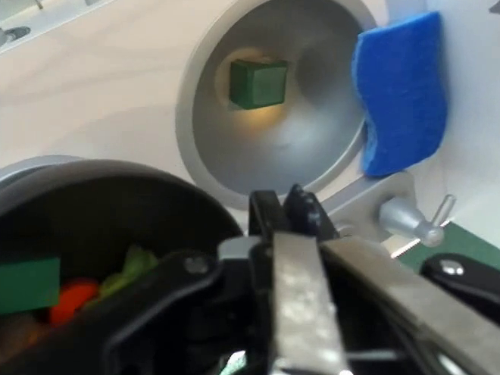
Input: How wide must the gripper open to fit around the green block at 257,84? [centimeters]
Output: 4.3 cm.
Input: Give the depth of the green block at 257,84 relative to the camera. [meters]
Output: 0.408 m.
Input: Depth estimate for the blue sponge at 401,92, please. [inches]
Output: 15.3 in.
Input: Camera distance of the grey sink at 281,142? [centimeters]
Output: 43.4 cm.
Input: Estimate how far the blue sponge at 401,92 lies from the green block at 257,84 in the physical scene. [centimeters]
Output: 10.0 cm.
